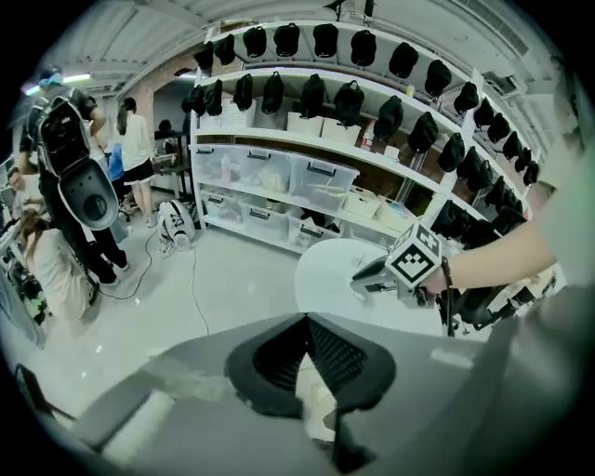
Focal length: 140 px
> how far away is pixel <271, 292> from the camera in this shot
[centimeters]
99.9
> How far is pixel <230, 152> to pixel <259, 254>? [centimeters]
89.0
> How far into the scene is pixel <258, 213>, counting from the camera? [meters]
1.055
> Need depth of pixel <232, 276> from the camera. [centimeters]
103.1
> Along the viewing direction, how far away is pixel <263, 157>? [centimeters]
82.0
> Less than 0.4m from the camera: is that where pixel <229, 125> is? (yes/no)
No
